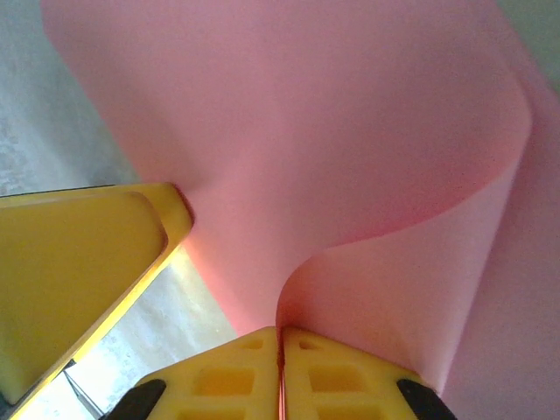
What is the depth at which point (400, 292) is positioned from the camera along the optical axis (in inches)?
2.41

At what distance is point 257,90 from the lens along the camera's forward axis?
6.7 centimetres

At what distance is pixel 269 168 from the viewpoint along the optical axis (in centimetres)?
7.3

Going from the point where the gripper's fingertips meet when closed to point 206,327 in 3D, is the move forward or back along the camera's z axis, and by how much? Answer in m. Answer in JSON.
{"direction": "forward", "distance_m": 0.034}

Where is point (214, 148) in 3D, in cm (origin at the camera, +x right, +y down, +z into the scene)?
(-1.6, -1.6, 8.3)

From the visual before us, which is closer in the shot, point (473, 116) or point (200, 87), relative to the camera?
point (473, 116)

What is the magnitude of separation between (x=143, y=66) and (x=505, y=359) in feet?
0.33

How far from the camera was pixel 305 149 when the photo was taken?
0.07 m

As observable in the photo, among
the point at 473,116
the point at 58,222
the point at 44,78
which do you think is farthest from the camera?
the point at 44,78

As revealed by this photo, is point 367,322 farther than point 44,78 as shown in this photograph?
No

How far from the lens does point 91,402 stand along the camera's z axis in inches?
20.41

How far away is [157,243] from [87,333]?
0.073 feet

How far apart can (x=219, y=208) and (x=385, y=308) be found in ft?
0.16

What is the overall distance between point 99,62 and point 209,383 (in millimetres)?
95

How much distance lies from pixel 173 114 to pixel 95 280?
0.147ft

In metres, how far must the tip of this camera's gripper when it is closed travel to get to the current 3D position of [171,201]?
0.05

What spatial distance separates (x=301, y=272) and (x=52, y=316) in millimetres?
49

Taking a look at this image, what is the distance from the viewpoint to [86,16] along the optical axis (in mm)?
97

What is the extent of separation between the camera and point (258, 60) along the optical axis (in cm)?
6.4

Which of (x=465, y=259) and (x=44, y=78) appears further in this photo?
(x=44, y=78)

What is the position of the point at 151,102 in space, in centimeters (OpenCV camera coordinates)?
(-3.5, -3.0, 9.2)

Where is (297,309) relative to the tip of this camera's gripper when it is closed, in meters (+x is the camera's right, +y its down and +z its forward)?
(0.003, -0.012, -0.010)

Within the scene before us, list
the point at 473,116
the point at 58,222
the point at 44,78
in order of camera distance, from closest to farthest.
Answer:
the point at 473,116 < the point at 58,222 < the point at 44,78

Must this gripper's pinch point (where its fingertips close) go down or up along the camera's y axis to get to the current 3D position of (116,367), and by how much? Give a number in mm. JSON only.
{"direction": "down", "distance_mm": 91}

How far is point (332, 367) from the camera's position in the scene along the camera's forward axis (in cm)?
7.0

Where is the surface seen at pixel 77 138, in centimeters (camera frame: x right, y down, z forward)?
(-8.2, -3.0, 13.8)

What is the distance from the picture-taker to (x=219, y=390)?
7.1 cm
